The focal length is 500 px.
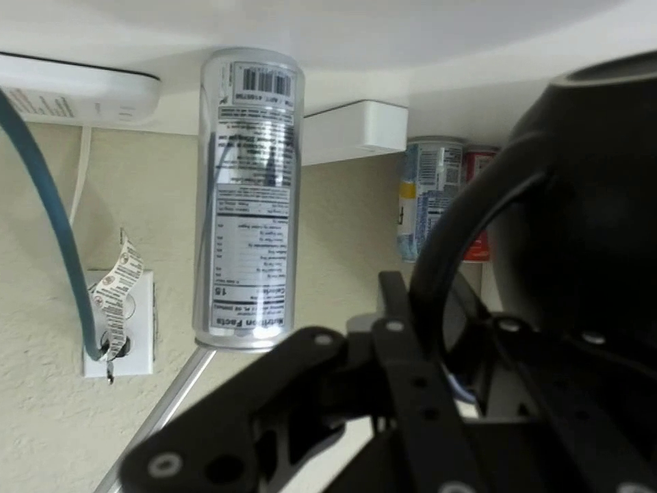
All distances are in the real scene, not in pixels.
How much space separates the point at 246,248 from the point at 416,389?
0.17 meters

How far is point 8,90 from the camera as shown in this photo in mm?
298

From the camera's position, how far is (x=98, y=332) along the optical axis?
0.47m

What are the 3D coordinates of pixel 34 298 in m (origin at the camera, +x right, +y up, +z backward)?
(-0.300, -0.053, -0.511)

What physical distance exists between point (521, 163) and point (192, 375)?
0.975 feet

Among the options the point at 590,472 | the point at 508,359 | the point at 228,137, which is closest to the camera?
the point at 590,472

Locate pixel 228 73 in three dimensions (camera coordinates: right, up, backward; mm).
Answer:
(-50, 86, -251)

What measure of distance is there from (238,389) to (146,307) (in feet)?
1.53

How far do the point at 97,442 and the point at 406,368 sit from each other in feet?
1.77

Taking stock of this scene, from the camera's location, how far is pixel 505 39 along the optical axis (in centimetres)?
22.4

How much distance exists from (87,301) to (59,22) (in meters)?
0.17

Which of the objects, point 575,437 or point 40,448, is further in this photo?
point 40,448

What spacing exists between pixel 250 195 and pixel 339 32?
87 mm

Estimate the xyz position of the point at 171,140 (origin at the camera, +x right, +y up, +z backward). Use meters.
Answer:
(-0.167, 0.113, -0.534)

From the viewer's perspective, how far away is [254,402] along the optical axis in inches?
3.85

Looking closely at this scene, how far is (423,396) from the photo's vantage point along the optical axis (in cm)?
9.3

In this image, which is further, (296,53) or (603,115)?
(296,53)

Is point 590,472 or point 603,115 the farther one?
point 603,115

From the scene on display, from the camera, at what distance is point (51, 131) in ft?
1.66

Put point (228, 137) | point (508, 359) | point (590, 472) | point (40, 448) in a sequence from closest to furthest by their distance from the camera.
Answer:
point (590, 472), point (508, 359), point (228, 137), point (40, 448)

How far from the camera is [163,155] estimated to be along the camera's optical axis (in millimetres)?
533

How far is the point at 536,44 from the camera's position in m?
0.23

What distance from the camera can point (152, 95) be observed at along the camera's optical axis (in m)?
0.32
